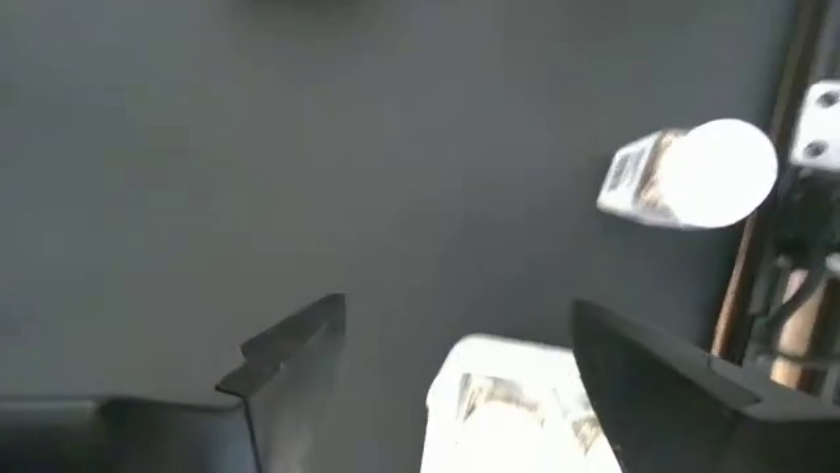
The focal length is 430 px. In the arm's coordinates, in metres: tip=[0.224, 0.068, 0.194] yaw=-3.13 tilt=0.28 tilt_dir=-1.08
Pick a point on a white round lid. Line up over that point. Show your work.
White round lid: pixel (718, 164)
Spot straight below the gripper: (473, 232)
Error right in the picture ≈ 0.108 m
Error up in the picture ≈ 0.042 m
Picture right, in the arm's axes = (cos(yaw), sin(yaw)) = (cos(-3.13), sin(-3.13)) = (-1.000, -0.012)
Picture up, in the arm's axes = (-sin(yaw), cos(yaw)) = (0.012, -1.000)
Move = error right * picture right + error up * picture up = 0.108 * (-1.000, -0.012) + 0.042 * (0.012, -1.000) = (-0.107, -0.043) m
Target = tip + move = (0.224, 0.068) + (-0.107, -0.043) = (0.117, 0.025) m
Distance to move = sqrt((-0.107)^2 + (-0.043)^2) = 0.115 m
Lined up to begin with (within 0.02 m)? 0.115 >= 0.02, so no
